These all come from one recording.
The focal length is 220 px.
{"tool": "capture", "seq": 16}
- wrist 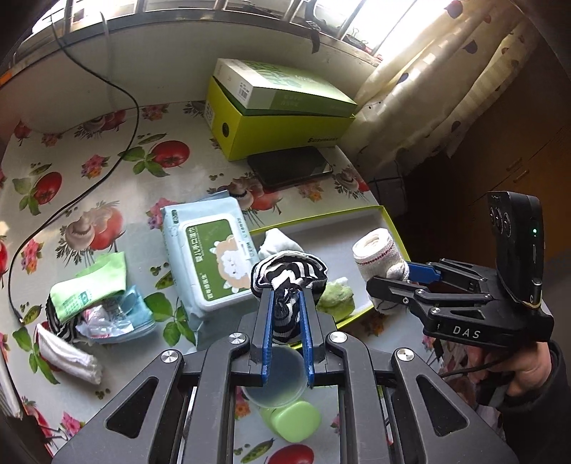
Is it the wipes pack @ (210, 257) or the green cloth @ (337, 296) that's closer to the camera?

The wipes pack is in front.

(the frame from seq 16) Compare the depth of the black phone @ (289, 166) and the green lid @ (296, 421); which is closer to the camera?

It's the green lid.

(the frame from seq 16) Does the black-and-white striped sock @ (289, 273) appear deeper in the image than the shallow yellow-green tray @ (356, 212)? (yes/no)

No.

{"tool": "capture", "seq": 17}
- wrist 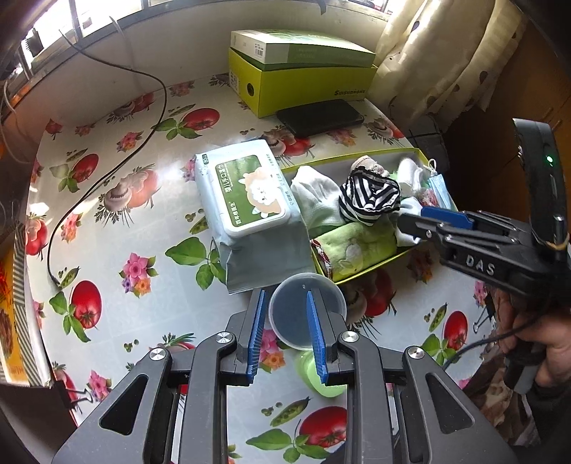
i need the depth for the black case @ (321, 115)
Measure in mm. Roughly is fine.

About 351 mm from the camera.

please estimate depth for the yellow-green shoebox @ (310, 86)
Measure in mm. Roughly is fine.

It's 320 mm away.

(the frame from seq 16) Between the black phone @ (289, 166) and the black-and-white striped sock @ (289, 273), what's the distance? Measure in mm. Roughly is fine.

Around 289 mm.

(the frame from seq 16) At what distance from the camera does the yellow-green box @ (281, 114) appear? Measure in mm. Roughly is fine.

Around 302 mm.

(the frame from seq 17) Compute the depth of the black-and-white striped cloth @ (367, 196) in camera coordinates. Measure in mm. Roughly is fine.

Estimated at 231 mm.

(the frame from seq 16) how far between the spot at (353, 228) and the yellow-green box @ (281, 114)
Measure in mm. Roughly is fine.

My estimate is 231 mm.

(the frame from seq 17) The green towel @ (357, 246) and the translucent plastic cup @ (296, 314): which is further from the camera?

The green towel, by depth.

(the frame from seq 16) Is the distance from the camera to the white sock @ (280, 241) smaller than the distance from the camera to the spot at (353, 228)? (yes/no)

Yes.

